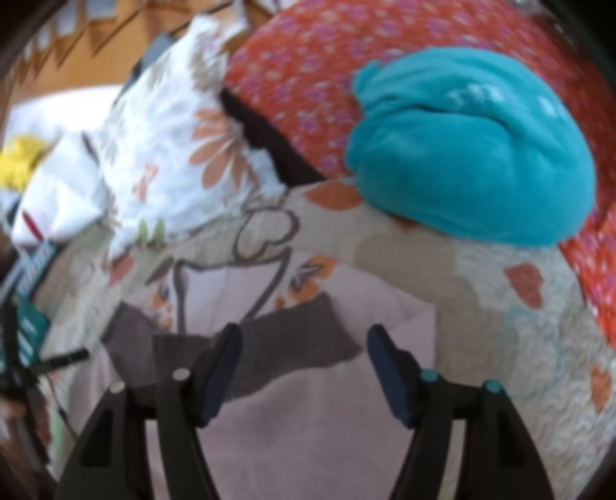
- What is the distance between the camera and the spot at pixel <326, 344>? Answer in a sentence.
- The estimated depth of the spot at pixel <326, 344> from the camera is 188 millimetres.
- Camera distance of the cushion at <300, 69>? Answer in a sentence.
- The cushion at <300, 69> lies at roughly 287 millimetres from the camera.
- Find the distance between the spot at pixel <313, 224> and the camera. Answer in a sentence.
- Relative to the camera, the spot at pixel <313, 224> sits at a depth of 309 millimetres.
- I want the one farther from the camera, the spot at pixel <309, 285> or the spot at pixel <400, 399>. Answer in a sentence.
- Of the two, the spot at pixel <309, 285> and the spot at pixel <400, 399>, the farther is the spot at pixel <309, 285>.
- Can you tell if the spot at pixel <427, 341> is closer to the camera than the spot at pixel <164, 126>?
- yes
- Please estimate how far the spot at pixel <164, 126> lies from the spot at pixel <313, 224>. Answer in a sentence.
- The real-world distance between the spot at pixel <164, 126> and the spot at pixel <313, 224> is approximately 311 millimetres.
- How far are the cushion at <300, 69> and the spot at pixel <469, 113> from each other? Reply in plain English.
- Straight-line distance, the cushion at <300, 69> to the spot at pixel <469, 113>: 269 millimetres.
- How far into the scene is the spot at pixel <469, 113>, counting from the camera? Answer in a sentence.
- Relative to the camera, the spot at pixel <469, 113> sits at a depth of 156 millimetres.
